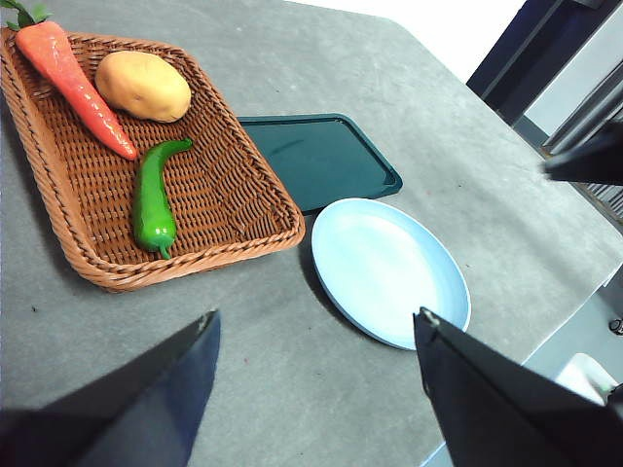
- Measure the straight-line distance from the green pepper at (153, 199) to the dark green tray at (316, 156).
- 10.7 inches
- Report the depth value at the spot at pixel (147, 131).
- 18.2 inches
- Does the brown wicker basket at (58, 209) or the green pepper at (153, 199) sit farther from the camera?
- the green pepper
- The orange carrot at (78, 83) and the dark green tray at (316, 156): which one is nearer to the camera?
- the orange carrot
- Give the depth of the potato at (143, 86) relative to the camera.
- 17.0 inches
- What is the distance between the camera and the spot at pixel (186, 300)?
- 14.7 inches
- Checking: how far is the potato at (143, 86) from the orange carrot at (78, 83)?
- 2.3 inches
